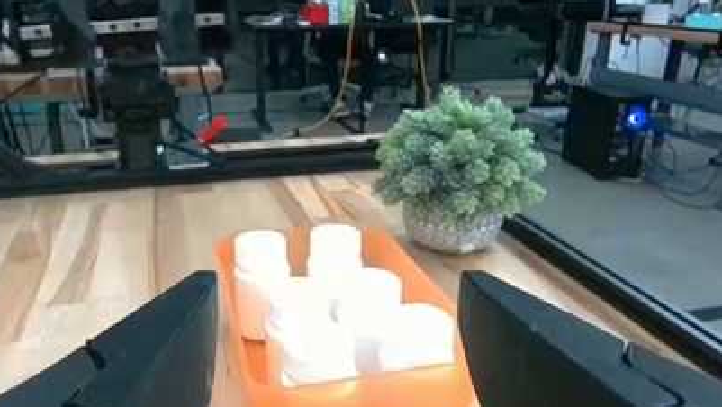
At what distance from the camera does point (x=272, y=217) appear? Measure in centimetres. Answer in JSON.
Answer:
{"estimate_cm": 64.4}
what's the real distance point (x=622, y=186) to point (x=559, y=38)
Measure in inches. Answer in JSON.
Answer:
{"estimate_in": 55.9}
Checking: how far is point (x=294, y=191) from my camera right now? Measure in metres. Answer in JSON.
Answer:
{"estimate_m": 0.722}
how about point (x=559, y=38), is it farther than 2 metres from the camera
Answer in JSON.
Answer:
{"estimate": true}
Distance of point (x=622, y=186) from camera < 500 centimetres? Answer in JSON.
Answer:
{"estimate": true}
